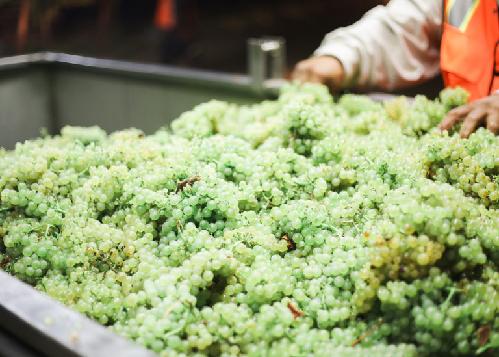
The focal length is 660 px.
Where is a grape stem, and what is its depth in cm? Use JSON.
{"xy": [368, 333], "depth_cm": 84.6}
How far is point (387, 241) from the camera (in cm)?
84.4
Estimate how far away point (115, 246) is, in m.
0.93
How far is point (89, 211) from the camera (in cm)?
97.2
